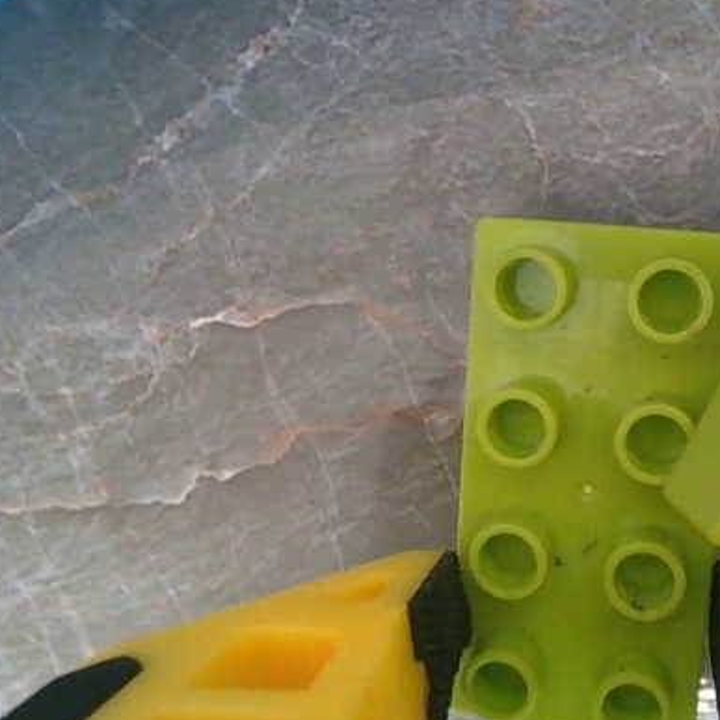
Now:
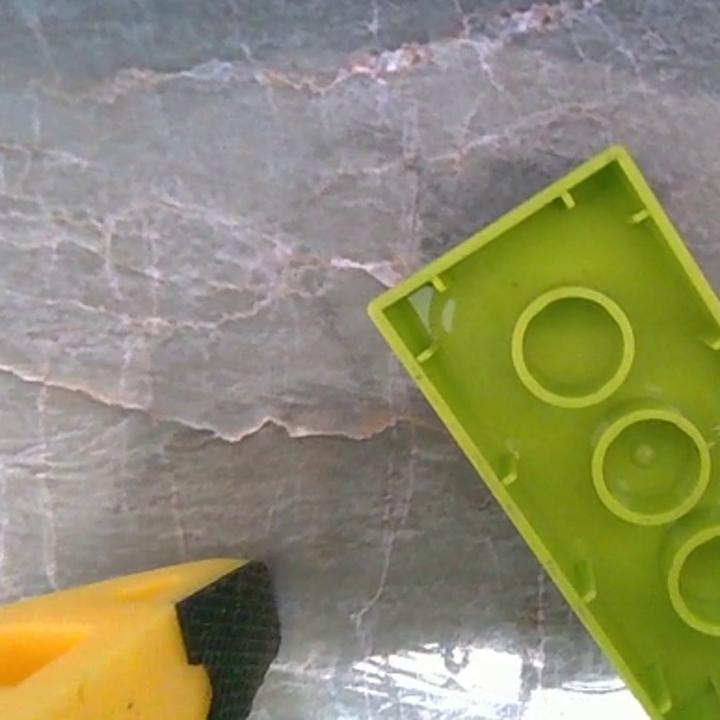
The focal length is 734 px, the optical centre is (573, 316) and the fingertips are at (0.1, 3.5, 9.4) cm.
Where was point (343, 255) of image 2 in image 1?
[196, 316]
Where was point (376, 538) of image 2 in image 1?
[323, 541]
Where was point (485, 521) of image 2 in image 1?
[404, 493]
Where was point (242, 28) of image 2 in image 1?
[46, 169]
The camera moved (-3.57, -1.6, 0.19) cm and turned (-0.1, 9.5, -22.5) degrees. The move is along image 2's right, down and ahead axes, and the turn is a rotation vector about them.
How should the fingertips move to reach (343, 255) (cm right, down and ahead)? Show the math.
Match in image 1: (196, 316)
Lens distortion: small
With the camera's turn undone = (196, 316) rotated by (0.1, -9.5, 22.5) degrees = (63, 130)
Disparity in x = 63 - 343 = -280 px
Pixels from centre = 63 - 573 = -510 px
Depth = (focal length * move right - pixels from centre * move ahead) / disparity = (734 * (-3.57) - (-510) * 0.19) / (-280) = (-2620.38 - (-96.9)) / (-280) = -2523.48 / (-280) = 9.0 cm
Right of the camera = (x - centre x) * depth / focal length = (343 - 573) * 9.0 / 734 = -2.8 cm
Down from the camera = (y - centre y) * depth / focal length = (255 - 316) * 9.0 / 734 = -0.7 cm
Offset = (right, down, depth) - fingertips = (-2.8, -0.7, 9.0) - (0.1, 3.5, 9.4) = (-2.9, -4.2, -0.4) cm
Between the fingers? no
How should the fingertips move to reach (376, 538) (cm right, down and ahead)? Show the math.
Match in image 1: (323, 541)
Lens distortion: small
With the camera's turn undone = (323, 541) rotated by (0.1, -9.5, 22.5) degrees = (105, 411)
Disparity in x = 105 - 376 = -271 px
Pixels from centre = 105 - 573 = -468 px
Depth = (focal length * move right - pixels from centre * move ahead) / disparity = (734 * (-3.57) - (-468) * 0.19) / (-271) = (-2620.38 - (-88.92)) / (-271) = -2531.46 / (-271) = 9.3 cm
Right of the camera = (x - centre x) * depth / focal length = (376 - 573) * 9.3 / 734 = -2.5 cm
Down from the camera = (y - centre y) * depth / focal length = (538 - 316) * 9.3 / 734 = 2.8 cm
Offset = (right, down, depth) - fingertips = (-2.5, 2.8, 9.3) - (0.1, 3.5, 9.4) = (-2.6, -0.7, -0.1) cm
Between the fingers? maybe
